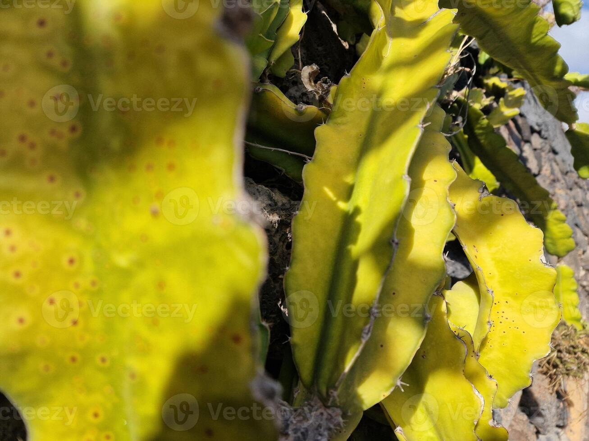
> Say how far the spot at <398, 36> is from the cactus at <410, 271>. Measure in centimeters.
About 22.4 centimeters
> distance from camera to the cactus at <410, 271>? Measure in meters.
About 0.437 meters
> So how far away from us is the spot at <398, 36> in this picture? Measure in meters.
About 0.501 meters
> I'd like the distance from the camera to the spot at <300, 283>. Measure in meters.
About 0.427 meters
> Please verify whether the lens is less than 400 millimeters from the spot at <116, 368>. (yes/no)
Yes
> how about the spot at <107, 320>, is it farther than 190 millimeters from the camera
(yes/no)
Yes
